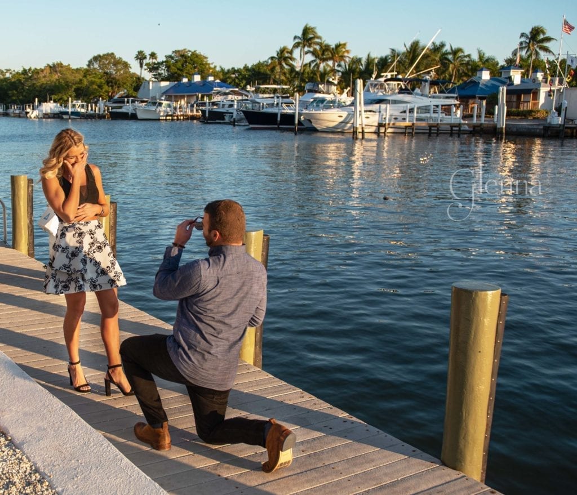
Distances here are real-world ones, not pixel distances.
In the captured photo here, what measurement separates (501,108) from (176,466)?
5605 centimetres

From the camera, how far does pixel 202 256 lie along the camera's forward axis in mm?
13445

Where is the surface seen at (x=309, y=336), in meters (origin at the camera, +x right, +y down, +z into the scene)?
(0.27, 1.18, 8.92)

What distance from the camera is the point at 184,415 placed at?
458 centimetres

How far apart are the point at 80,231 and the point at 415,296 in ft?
22.5

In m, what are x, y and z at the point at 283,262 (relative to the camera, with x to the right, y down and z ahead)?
(-0.09, 0.28, 13.02)

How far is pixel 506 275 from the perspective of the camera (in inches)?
473

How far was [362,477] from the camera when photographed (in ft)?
12.8

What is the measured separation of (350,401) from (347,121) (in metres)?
55.8

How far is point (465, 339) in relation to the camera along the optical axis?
4008 millimetres

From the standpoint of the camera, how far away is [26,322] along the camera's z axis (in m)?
6.44

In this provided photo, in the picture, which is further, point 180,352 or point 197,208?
point 197,208

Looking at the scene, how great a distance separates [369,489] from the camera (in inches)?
148

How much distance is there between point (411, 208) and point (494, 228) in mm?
3491

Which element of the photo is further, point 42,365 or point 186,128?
point 186,128

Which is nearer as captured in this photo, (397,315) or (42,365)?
(42,365)

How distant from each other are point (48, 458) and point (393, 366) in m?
5.13

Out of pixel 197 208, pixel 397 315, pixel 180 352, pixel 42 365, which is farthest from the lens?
pixel 197 208

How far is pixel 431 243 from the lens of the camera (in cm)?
1476

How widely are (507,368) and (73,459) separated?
230 inches

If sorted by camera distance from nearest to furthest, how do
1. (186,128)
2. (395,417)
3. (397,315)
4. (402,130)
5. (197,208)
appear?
1. (395,417)
2. (397,315)
3. (197,208)
4. (402,130)
5. (186,128)

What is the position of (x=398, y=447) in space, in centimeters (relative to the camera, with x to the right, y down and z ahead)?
(70, 127, 427)

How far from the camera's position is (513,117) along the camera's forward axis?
7269cm
